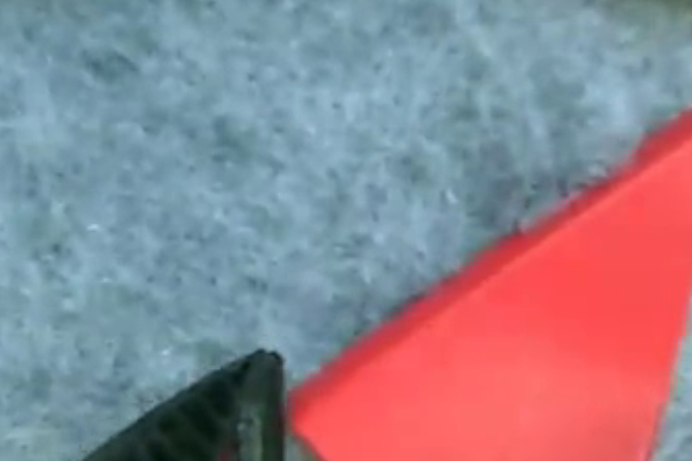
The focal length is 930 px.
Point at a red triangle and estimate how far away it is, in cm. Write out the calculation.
Position in the image: (489, 422)
Edges: (369, 335), (661, 409)
Apparent size = √((661 - 369)² + (409 - 335)²) = 301 px
Physical size ≈ 3.9 cm
Depth = focal length × physical size / apparent size = 930 × 3.9 / 301 = 12.0 cm
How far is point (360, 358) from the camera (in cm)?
12.1
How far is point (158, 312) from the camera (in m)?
0.126
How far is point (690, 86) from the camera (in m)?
0.118
